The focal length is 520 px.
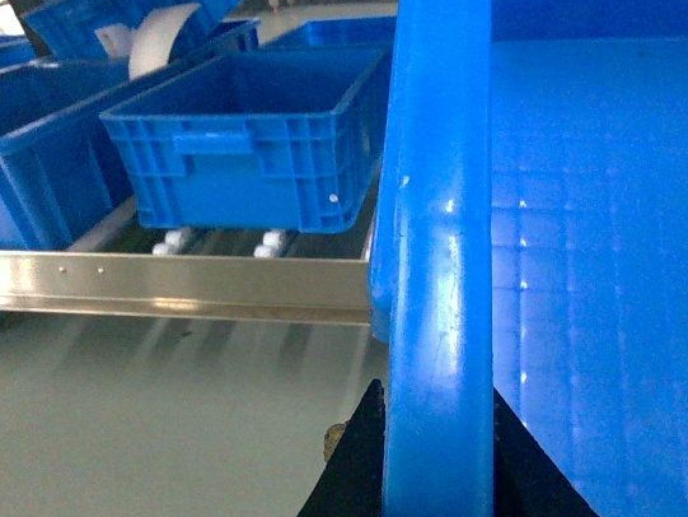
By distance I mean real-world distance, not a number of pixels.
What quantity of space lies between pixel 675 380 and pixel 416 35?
19.4cm

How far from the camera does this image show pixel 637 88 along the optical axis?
263 mm

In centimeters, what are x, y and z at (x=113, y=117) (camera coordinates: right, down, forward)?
(-31.1, -19.1, 72.7)

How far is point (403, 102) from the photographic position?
0.093 metres

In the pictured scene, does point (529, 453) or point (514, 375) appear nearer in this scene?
point (529, 453)

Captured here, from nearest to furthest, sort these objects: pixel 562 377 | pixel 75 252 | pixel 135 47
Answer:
1. pixel 562 377
2. pixel 75 252
3. pixel 135 47

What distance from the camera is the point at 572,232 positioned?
242 millimetres

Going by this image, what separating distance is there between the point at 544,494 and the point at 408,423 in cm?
2.0

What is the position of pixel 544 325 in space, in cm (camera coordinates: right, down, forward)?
(9.1, 3.0, 22.5)

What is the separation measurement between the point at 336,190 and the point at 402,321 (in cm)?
63.6

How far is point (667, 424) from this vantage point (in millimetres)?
201

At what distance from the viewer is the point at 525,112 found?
0.276 metres

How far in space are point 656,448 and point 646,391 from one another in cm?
2.3

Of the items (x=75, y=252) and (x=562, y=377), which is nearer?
(x=562, y=377)

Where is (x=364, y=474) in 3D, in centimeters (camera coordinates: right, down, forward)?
(0.3, 2.9, 6.8)

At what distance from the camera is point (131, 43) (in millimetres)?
1165

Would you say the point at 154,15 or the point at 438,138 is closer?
the point at 438,138

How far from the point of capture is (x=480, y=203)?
3.25 inches

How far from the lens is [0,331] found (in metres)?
1.072

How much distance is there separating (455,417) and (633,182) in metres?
0.225

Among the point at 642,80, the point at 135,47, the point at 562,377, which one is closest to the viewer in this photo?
the point at 562,377

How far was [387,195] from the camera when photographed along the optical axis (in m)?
0.090

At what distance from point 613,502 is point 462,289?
171 mm
